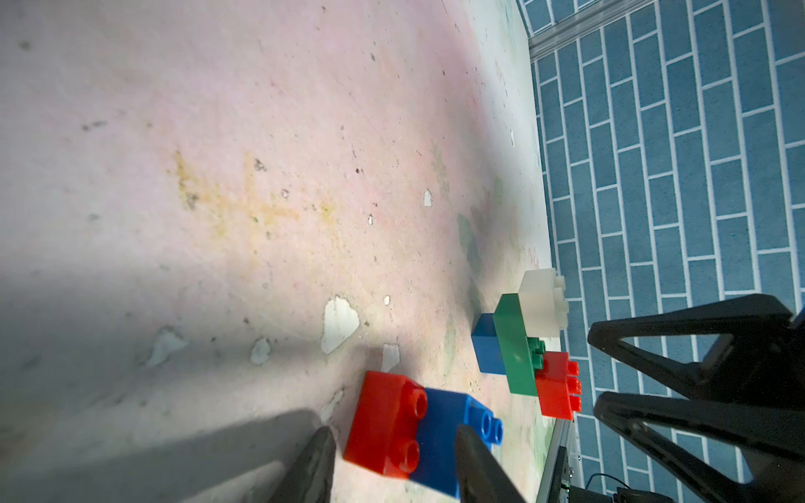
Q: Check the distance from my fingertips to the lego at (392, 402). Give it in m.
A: Roughly 0.008 meters.
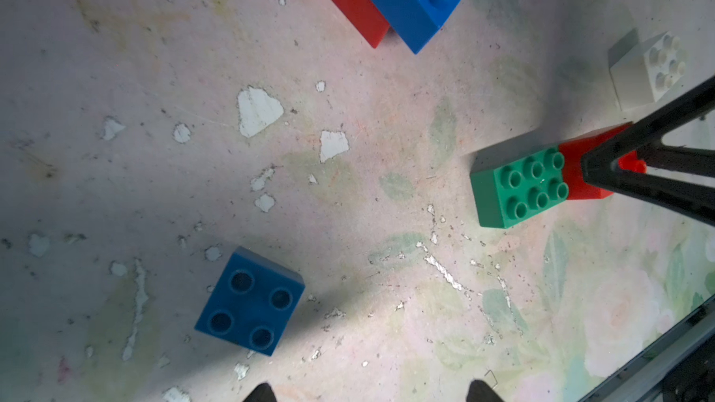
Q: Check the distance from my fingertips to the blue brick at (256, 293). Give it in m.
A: Roughly 0.055 meters.
